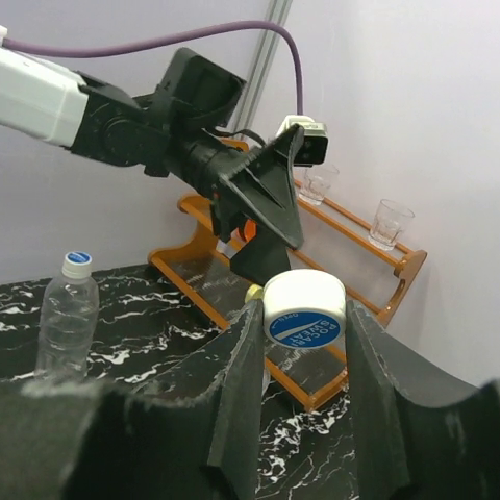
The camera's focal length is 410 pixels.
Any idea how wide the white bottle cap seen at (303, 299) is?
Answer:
1.0 inches
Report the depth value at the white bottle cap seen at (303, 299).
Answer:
5.0 inches
